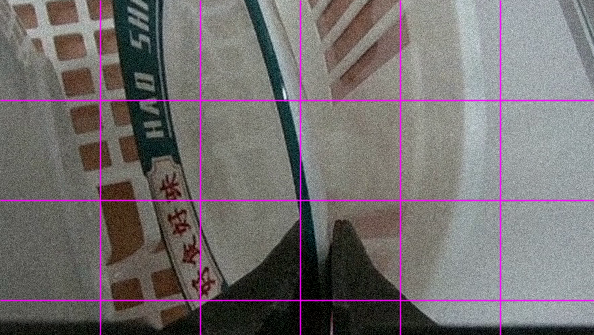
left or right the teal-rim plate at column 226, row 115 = Left
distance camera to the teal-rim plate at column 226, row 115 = 21.1 centimetres
